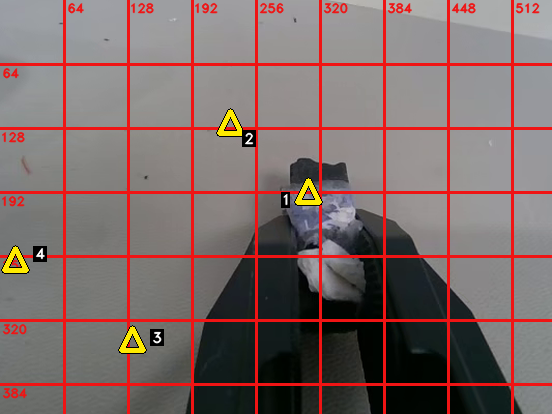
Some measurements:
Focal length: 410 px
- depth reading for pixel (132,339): 8.6 cm
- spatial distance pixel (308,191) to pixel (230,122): 5.7 cm
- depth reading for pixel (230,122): 13.8 cm
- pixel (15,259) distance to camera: 9.7 cm
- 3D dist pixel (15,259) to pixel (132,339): 3.7 cm
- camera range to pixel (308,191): 9.2 cm
